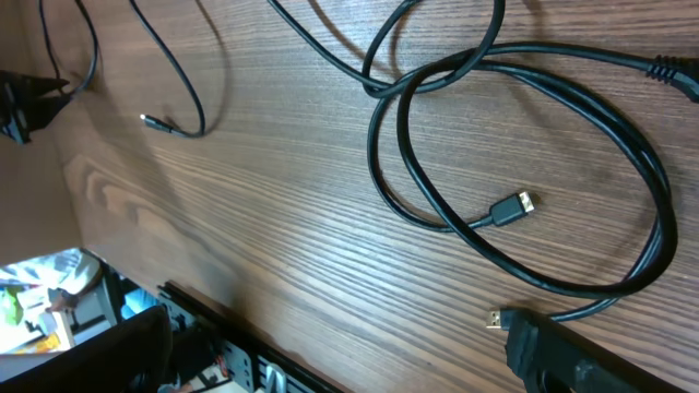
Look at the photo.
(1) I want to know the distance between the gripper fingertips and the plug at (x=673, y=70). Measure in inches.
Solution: 7.4in
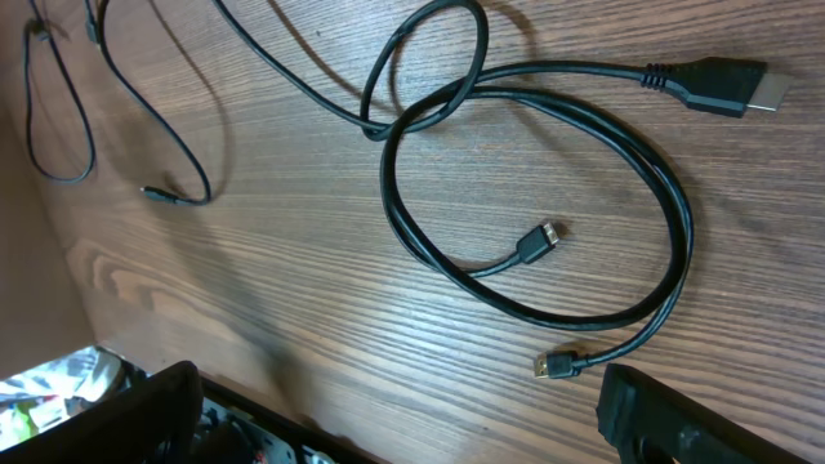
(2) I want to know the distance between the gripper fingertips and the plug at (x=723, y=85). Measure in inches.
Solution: 6.7in
